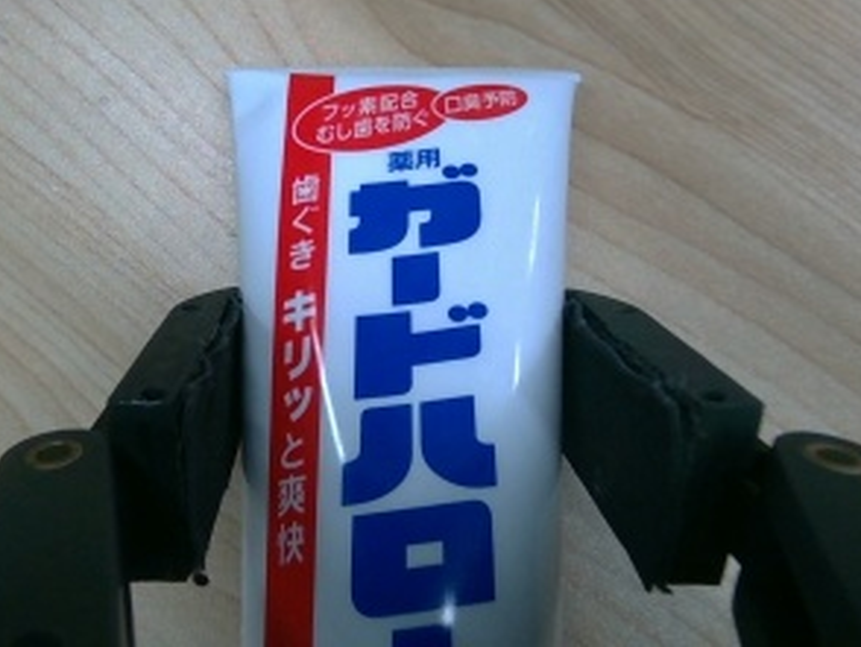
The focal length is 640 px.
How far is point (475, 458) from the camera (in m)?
0.07
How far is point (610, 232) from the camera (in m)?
0.12
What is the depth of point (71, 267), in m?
0.11
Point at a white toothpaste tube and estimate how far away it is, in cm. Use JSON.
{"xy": [402, 162], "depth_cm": 9.7}
